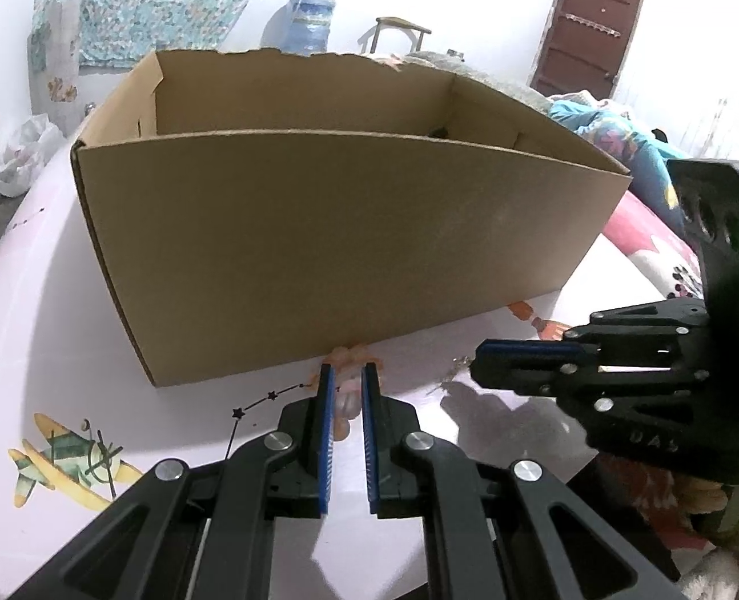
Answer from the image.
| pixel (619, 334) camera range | 5.3 in. |
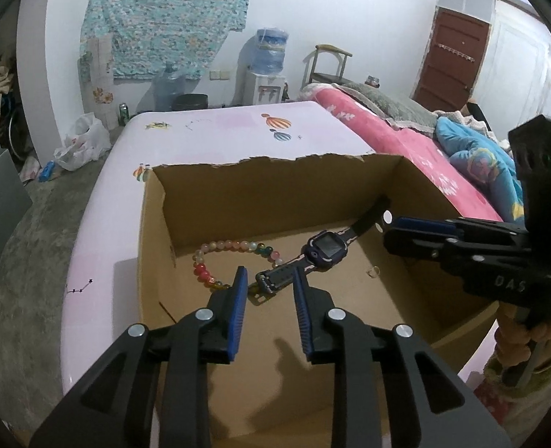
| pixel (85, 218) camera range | 9.6 in. |
